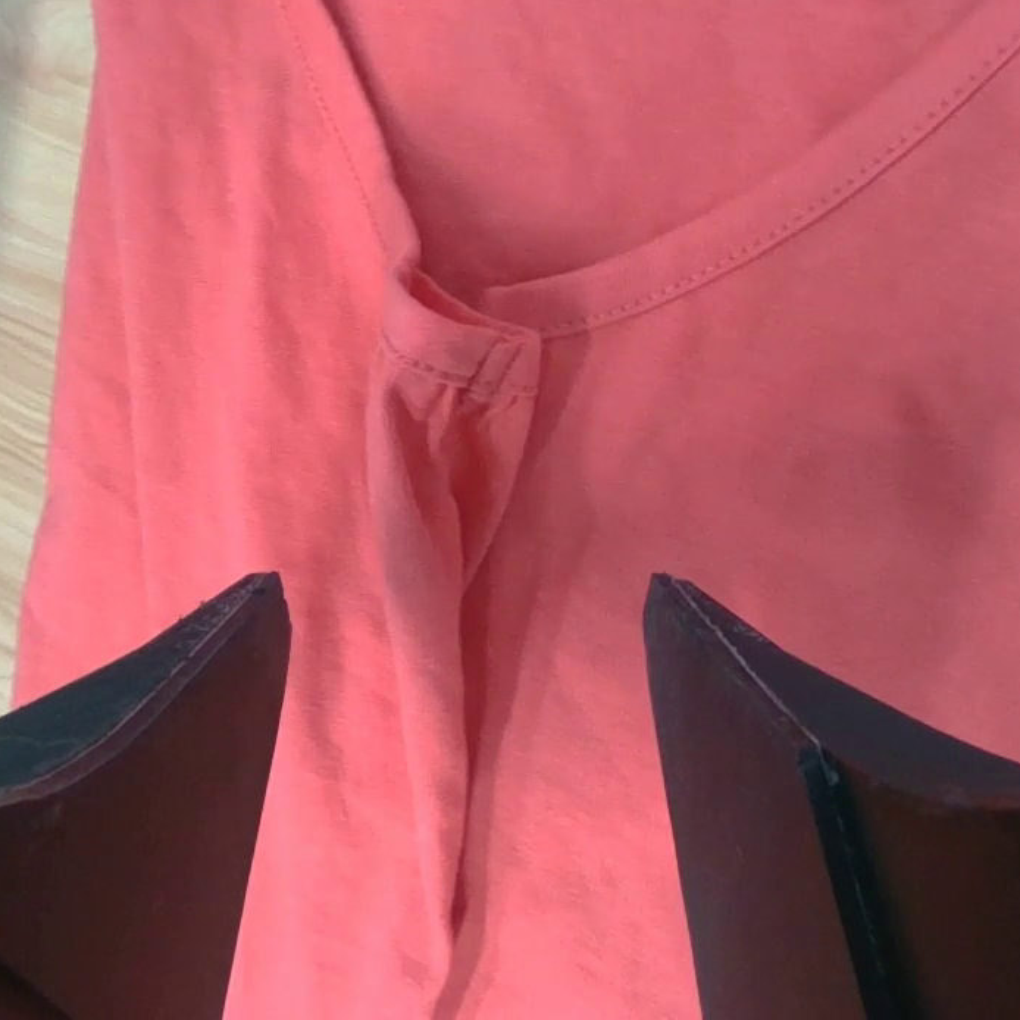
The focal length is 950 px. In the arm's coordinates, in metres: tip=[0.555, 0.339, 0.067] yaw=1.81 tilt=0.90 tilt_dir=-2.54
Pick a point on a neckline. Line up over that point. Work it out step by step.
Neckline: at (487, 349)
Spot straight below the gripper: (548, 564)
Gap right in the picture ≈ -0.010 m
Gap up in the picture ≈ 0.042 m
Picture right, in the arm's axes = (cos(yaw), sin(yaw)) = (cos(1.81), sin(1.81)) = (-0.237, 0.972)
Picture up, in the arm's axes = (-sin(yaw), cos(yaw)) = (-0.972, -0.237)
Move = gap right × picture right + gap up × picture up = -0.010 × (-0.237, 0.972) + 0.042 × (-0.972, -0.237) = (-0.038, -0.020) m
Target = tip + move = (0.555, 0.339) + (-0.038, -0.020) = (0.517, 0.319) m
Distance to move = √((-0.038)² + (-0.020)²) = 0.043 m
Lined up to begin with (within 0.02 m)? 0.043 ≥ 0.02, so no
